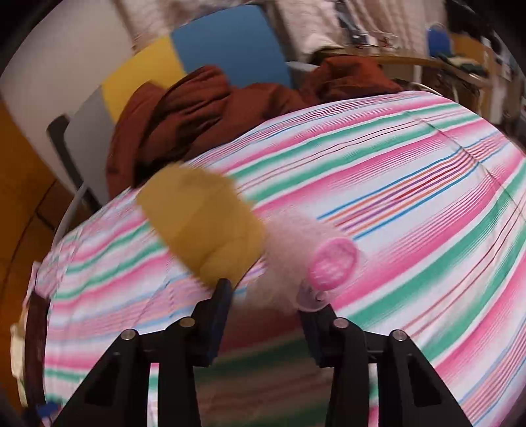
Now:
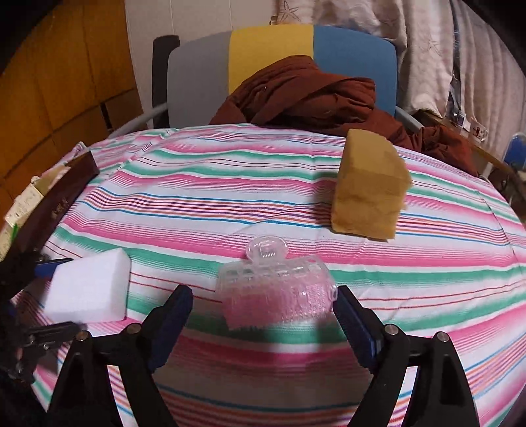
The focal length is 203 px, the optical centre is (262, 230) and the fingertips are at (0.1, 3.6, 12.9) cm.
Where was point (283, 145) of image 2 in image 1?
[140, 212]
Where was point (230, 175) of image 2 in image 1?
[111, 278]
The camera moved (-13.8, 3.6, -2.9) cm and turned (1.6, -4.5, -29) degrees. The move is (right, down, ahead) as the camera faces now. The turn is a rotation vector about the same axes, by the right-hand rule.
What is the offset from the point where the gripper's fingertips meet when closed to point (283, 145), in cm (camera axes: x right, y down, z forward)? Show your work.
In image 1: (140, 212)
Lens distortion: too large to triangulate
Estimated depth ≈ 28.3 cm
Right of the camera ≈ 3.1 cm
Down from the camera ≈ -12.7 cm
From the fingertips = (right, down, depth) − fingertips = (3.1, -12.7, 28.3) − (0.1, 3.6, 12.9) = (3.0, -16.3, 15.4) cm
Would the fingertips close on that exact spot? no
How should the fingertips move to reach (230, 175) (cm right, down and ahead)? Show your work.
In image 1: (111, 278)
Lens distortion: too large to triangulate
Estimated depth ≈ 23.6 cm
Right of the camera ≈ -3.8 cm
Down from the camera ≈ -6.6 cm
From the fingertips = (right, down, depth) − fingertips = (-3.8, -6.6, 23.6) − (0.1, 3.6, 12.9) = (-3.9, -10.2, 10.7) cm
Would the fingertips close on that exact spot? no
